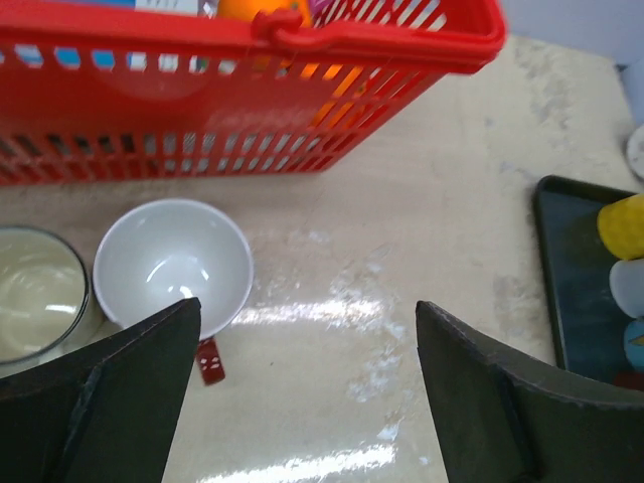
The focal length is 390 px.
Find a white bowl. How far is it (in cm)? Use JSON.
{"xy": [171, 251], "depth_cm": 35.5}
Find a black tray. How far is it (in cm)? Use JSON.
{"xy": [589, 322], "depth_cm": 52.4}
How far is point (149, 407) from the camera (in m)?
0.10
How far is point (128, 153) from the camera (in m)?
0.31
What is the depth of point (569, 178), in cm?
55.5
